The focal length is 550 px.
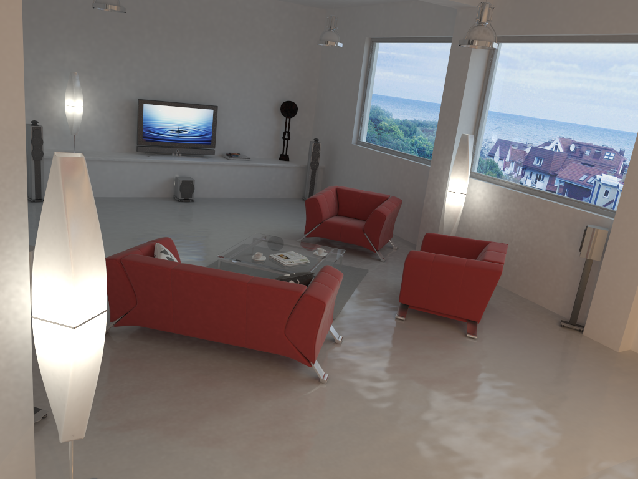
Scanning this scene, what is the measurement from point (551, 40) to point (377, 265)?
131 inches

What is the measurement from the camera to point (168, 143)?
9.53 metres

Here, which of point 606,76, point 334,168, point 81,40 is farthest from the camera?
point 334,168

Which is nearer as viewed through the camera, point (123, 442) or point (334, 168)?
point (123, 442)

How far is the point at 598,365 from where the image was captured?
16.7ft

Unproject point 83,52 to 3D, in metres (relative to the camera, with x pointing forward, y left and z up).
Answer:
(8.72, 3.72, 2.95)

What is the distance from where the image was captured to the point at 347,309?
18.6ft

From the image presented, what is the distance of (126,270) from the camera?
4.21 meters

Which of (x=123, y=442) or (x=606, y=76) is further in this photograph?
(x=606, y=76)

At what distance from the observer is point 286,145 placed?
10879 millimetres

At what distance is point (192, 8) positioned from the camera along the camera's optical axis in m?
9.30

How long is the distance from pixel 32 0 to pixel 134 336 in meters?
6.27

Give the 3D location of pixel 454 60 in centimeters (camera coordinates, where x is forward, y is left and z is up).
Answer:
(725, -178, 235)

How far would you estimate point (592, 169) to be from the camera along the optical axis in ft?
19.5

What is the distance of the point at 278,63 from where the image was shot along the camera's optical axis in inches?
406

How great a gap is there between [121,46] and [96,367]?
7654mm

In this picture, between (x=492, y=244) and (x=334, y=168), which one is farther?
(x=334, y=168)

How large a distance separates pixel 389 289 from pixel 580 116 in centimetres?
283

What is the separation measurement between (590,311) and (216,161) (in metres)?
6.40

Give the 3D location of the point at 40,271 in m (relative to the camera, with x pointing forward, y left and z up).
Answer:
(2.38, 1.20, -0.14)

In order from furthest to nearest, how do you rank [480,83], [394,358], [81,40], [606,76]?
[81,40] → [480,83] → [606,76] → [394,358]

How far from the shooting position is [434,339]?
5.21 meters

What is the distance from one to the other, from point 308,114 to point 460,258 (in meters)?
6.33
